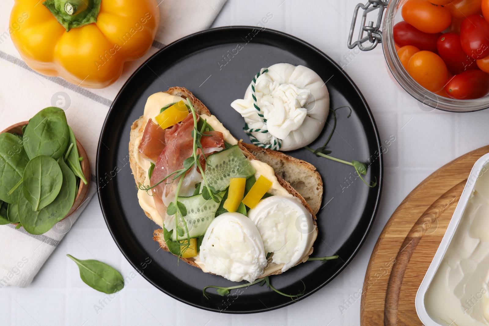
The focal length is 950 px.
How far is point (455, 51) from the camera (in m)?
0.741
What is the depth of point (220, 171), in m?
0.769
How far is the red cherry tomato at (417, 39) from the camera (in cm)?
75.2
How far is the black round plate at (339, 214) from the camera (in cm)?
80.8
